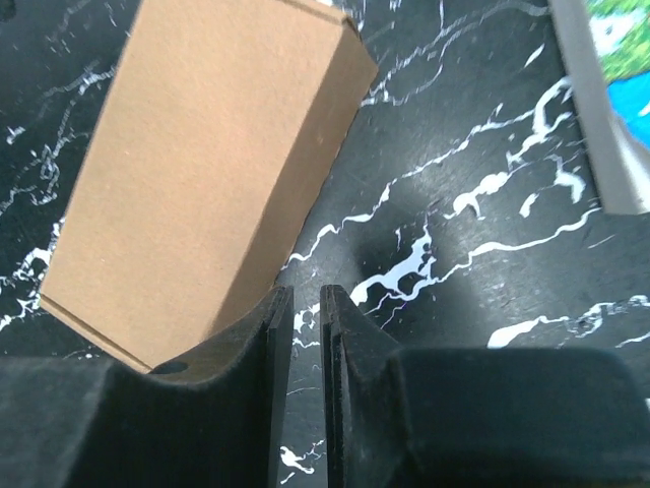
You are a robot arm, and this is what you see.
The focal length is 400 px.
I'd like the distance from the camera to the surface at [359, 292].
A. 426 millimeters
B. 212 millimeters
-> B. 212 millimeters
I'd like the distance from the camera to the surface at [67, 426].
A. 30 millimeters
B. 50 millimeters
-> A. 30 millimeters
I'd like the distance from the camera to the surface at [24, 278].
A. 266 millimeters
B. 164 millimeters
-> A. 266 millimeters
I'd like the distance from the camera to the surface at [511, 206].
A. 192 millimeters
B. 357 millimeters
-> A. 192 millimeters
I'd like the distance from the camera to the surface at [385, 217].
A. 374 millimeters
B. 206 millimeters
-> B. 206 millimeters
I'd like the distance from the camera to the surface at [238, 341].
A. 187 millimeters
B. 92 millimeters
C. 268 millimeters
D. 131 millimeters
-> B. 92 millimeters
